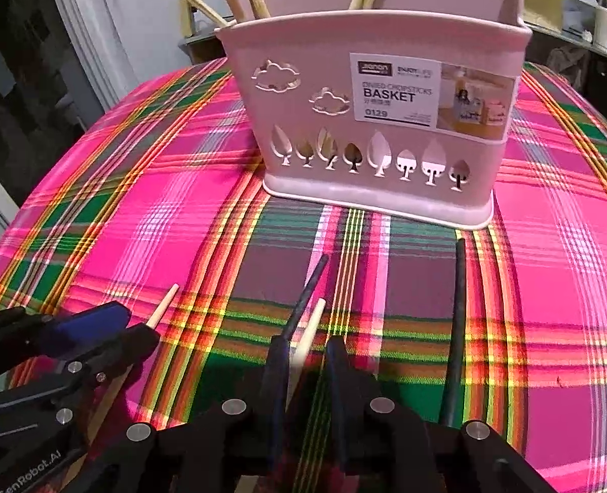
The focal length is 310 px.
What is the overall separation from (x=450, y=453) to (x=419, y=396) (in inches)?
1.89

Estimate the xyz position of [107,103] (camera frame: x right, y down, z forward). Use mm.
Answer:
(-793, -599, 992)

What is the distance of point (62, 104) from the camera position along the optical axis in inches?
66.50

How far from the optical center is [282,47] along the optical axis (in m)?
0.120

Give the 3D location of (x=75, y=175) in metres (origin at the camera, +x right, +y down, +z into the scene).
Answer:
(-0.285, -0.095, 0.309)

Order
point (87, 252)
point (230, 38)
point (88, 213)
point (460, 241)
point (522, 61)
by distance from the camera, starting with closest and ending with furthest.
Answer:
1. point (522, 61)
2. point (230, 38)
3. point (460, 241)
4. point (87, 252)
5. point (88, 213)

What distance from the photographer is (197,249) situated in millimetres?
179

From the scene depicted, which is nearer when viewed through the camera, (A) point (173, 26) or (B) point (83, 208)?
(B) point (83, 208)

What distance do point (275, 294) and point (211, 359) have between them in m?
0.044

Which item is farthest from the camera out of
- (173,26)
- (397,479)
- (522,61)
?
(173,26)

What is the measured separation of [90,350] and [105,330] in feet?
0.125

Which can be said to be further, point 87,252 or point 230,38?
point 87,252

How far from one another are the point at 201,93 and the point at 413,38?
0.349 metres

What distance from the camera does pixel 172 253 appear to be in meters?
0.182

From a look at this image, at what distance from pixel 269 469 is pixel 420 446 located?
0.120 ft

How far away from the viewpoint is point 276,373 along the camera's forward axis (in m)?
0.091

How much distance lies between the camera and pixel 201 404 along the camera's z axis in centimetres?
11.9

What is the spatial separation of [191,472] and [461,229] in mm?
162

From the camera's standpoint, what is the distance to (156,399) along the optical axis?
0.124 metres

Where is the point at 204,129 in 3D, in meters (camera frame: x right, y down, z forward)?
(-0.098, -0.118, 0.287)

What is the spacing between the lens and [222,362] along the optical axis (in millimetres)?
131

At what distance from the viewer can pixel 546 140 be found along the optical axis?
199mm

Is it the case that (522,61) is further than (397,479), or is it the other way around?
(522,61)
